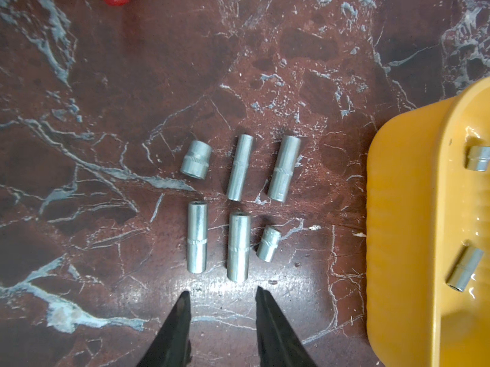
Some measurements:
### how much further does the gripper need to advance to be level with the storage box at (408, 222)
That'd be 5.5 cm.

### Determine the left-right offset of the storage box at (408, 222) from the fingertips.
Looks like 12.9 cm to the right.

